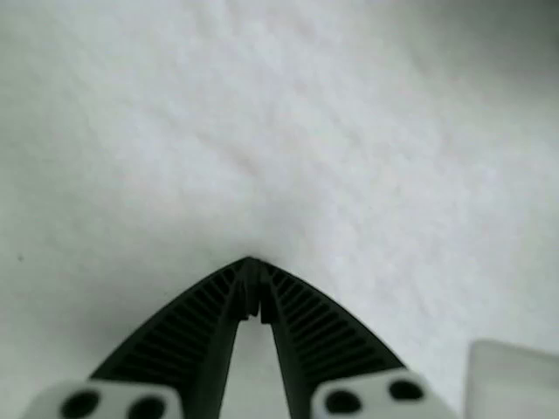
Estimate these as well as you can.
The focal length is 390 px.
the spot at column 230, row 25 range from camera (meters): 0.127
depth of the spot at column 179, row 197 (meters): 0.138
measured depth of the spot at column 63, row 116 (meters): 0.128
